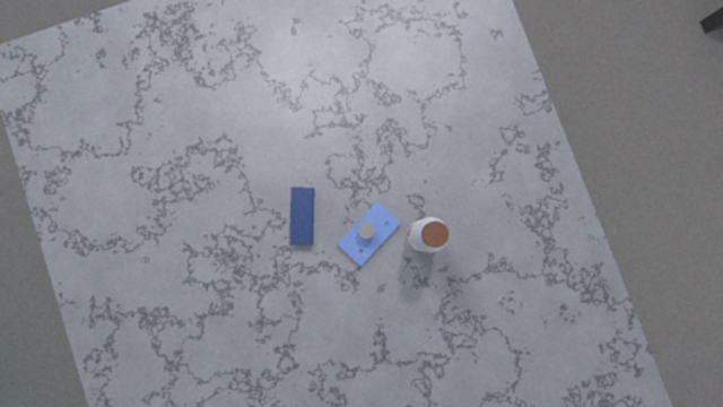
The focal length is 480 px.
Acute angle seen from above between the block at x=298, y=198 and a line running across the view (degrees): 89
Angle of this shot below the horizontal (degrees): 85
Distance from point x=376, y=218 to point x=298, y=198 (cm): 11.0
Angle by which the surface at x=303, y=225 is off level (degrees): 0
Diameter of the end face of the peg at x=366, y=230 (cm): 2.2
